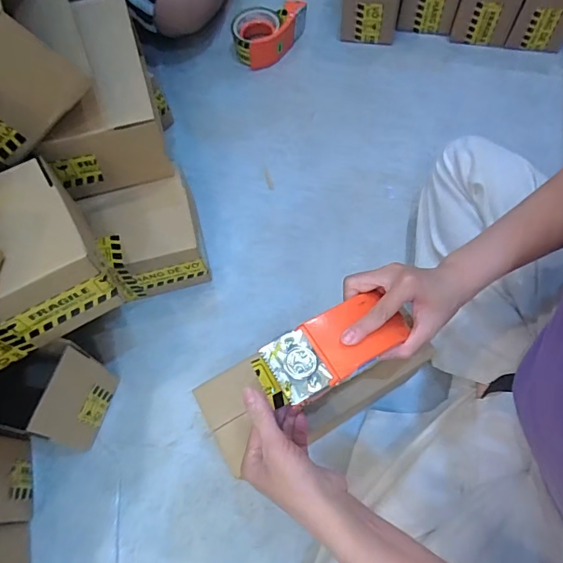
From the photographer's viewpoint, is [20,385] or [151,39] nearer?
[20,385]

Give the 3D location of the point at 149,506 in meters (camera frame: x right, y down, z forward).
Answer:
(-0.169, 0.291, 0.558)

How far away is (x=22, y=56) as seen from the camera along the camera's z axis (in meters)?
0.453

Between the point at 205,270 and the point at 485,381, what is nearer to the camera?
the point at 485,381

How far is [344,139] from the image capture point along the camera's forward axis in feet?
2.669

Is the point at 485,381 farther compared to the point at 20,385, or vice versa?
the point at 20,385

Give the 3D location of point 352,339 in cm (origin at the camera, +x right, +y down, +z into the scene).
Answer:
(6.1, 5.1, 37.2)

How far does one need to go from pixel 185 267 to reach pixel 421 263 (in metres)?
0.338

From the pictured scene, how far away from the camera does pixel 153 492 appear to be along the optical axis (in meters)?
0.565

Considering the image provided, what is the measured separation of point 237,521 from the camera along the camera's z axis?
0.548 meters

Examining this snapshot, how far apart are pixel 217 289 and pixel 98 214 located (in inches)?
7.69

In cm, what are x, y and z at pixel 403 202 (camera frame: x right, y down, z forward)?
(20.4, -12.8, 73.4)

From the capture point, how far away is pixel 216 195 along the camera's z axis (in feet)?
2.522

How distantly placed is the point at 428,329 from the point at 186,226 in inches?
14.44

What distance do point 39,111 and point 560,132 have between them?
0.824 meters

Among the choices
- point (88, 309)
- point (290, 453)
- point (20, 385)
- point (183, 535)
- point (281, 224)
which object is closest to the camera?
point (290, 453)

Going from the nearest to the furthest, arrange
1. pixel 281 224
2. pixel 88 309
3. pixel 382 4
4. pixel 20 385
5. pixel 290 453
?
pixel 290 453 < pixel 88 309 < pixel 20 385 < pixel 281 224 < pixel 382 4

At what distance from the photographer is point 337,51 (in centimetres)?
91.4

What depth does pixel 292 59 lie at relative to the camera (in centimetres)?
90.1

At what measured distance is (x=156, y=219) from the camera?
629 mm

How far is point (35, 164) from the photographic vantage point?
1.617 feet

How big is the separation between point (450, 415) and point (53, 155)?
1.927 feet

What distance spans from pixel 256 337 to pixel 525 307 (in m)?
0.363
